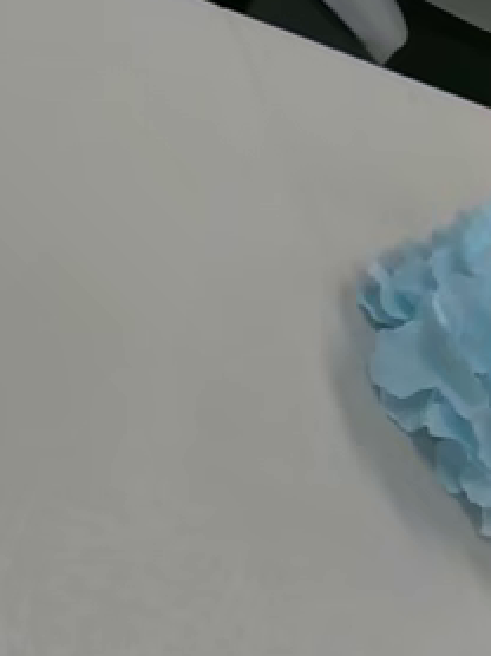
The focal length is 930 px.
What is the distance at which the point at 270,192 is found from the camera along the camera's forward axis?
462 millimetres

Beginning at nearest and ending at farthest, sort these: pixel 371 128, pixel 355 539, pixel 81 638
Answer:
pixel 81 638 → pixel 355 539 → pixel 371 128

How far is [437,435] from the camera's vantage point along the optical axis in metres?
0.402

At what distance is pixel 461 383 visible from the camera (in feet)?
1.314

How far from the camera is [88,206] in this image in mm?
378

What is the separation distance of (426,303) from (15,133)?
7.35 inches

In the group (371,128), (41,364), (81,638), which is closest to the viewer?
(81,638)

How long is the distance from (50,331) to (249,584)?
11.3cm

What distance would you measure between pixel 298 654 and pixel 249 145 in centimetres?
25.7

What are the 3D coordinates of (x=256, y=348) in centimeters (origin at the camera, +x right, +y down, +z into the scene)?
(0.5, 0.9, 39.3)

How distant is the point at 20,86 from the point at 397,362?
201mm

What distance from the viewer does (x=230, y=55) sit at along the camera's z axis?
50.8cm

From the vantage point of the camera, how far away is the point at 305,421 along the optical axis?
387 millimetres

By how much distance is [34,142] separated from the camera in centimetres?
37.9

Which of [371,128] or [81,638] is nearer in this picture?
[81,638]

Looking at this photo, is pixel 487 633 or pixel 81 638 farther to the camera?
pixel 487 633

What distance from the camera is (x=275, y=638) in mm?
319

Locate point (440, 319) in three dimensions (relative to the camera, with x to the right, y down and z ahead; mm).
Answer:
(85, -4, 401)

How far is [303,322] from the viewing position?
423 mm

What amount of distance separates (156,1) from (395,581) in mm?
320

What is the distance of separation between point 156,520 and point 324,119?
0.980 ft

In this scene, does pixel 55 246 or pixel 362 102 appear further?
pixel 362 102

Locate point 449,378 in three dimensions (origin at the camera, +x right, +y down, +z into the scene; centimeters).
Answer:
(9.1, 2.3, 40.5)
